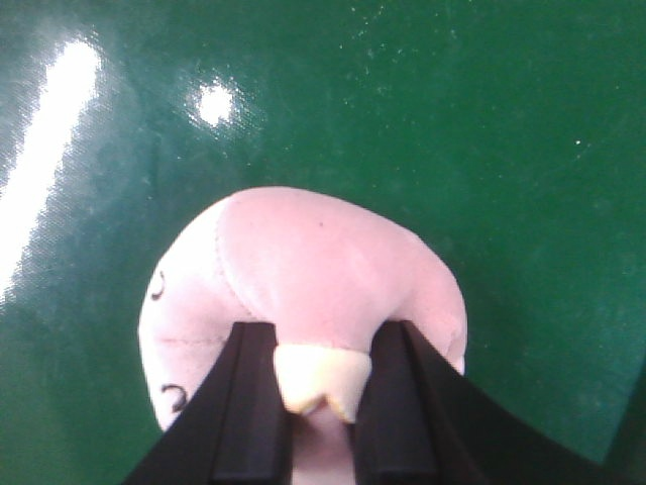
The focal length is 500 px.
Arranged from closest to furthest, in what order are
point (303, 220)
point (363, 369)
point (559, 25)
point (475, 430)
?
point (475, 430), point (363, 369), point (303, 220), point (559, 25)

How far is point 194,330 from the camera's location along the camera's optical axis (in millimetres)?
119

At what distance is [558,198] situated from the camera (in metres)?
0.171

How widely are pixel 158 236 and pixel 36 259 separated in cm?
4.2

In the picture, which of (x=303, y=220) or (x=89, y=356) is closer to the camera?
(x=303, y=220)

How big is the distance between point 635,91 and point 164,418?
0.578 ft

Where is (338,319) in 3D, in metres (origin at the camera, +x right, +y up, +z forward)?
(0.003, -0.019, 0.101)

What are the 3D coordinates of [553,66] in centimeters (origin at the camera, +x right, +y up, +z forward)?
(7.8, 5.4, 16.9)

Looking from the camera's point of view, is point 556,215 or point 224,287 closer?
point 224,287

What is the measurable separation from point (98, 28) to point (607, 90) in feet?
0.565

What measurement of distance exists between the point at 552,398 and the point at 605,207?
7.0 cm

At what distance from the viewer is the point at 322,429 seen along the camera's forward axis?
3.82 inches

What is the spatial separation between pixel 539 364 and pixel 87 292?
0.160 m

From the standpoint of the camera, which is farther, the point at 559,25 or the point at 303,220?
the point at 559,25

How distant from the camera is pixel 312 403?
0.302 ft

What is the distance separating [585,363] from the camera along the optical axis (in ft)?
0.582

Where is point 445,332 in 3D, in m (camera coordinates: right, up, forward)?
(0.032, -0.027, 0.128)

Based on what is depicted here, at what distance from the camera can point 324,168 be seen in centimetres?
17.3

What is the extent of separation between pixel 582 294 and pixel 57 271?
0.595ft

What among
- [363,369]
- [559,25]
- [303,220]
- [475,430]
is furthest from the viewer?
[559,25]

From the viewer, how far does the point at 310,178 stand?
0.568 feet

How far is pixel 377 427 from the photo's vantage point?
81mm

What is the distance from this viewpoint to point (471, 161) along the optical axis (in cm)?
17.0
